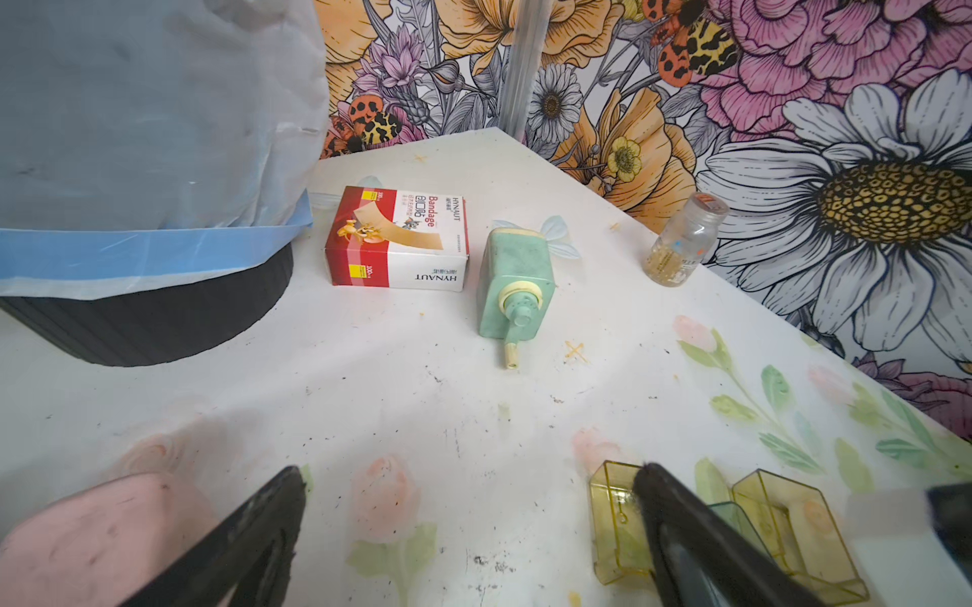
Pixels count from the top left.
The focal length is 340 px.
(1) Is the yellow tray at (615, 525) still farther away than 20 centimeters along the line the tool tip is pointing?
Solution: No.
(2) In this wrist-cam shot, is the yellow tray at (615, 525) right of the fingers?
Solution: Yes.
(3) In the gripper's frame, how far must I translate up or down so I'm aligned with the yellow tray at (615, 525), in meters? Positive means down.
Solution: 0.147
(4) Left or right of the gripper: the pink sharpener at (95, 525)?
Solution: left
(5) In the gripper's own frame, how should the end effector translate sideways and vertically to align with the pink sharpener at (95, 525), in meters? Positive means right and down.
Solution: [-0.149, 0.049]
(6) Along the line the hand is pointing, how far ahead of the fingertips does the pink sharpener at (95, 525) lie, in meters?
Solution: 0.019
